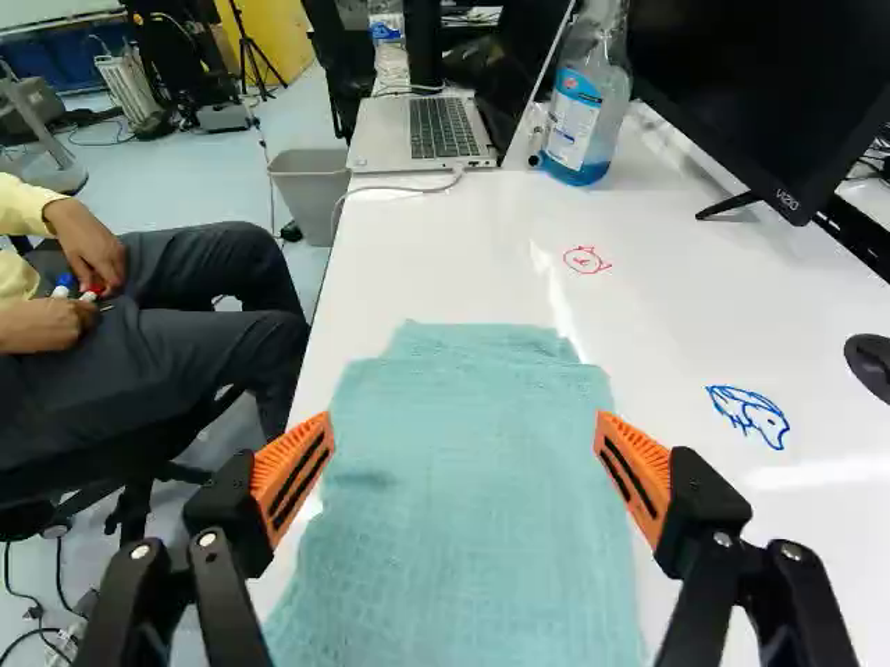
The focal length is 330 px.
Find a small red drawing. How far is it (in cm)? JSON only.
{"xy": [587, 260], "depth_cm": 36.2}
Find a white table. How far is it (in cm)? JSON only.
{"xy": [654, 342], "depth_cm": 28.9}
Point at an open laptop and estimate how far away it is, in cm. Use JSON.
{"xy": [442, 128], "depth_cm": 56.6}
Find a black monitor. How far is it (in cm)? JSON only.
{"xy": [779, 91], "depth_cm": 33.3}
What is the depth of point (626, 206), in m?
0.432
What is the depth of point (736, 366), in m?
0.274
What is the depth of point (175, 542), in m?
0.864
